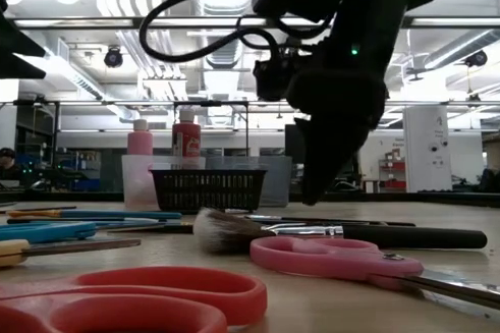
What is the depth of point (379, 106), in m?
0.21
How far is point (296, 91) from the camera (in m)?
0.23
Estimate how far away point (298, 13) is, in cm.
28.5
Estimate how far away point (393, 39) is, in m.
0.28
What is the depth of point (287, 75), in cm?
28.7
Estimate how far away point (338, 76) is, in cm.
22.0
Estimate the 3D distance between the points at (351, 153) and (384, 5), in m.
0.12
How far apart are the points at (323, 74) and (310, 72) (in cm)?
0.9
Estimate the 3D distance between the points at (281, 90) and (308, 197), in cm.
10.1
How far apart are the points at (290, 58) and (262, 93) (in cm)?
4.0
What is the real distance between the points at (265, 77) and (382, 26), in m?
0.10
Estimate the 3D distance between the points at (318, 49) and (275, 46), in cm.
3.8
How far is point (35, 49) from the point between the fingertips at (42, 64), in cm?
3.8
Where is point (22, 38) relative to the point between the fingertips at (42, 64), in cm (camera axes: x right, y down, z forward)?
-0.3, -2.3, -4.3
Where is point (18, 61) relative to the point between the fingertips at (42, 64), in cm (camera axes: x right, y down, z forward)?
-4.6, -1.0, 2.1
